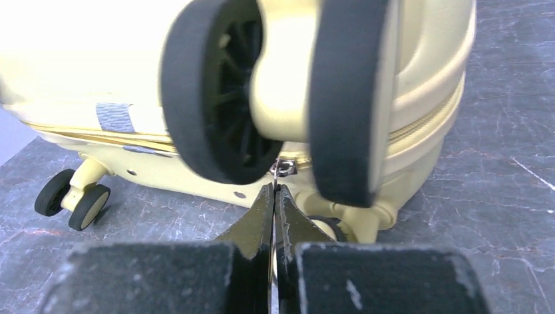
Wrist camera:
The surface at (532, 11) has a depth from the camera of 338 mm.
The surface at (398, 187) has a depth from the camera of 181 mm.
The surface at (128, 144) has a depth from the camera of 196 mm.
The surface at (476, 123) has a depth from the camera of 264 mm.
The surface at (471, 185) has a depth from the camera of 229 mm.
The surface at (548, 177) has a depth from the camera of 215 mm.
